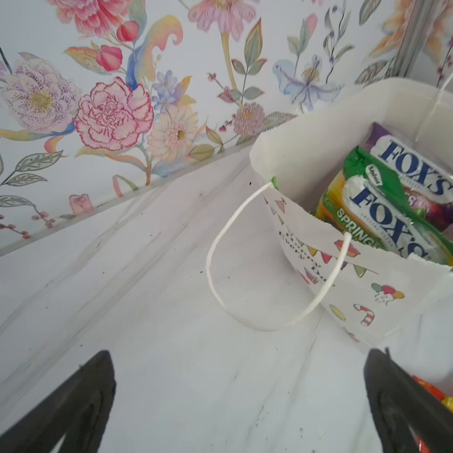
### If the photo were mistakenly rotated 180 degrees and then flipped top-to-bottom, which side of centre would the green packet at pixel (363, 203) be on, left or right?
Left

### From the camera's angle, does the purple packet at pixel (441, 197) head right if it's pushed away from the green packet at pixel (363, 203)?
Yes

